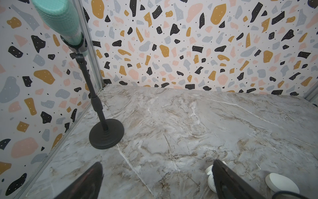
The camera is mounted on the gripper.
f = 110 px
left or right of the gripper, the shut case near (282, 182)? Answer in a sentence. For alignment with the shut case near (282, 182), the direction of travel is right.
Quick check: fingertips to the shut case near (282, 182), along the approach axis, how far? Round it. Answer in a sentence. Along the gripper's pointing direction, the shut case near (282, 182) lies ahead of the fingertips by 10 cm.
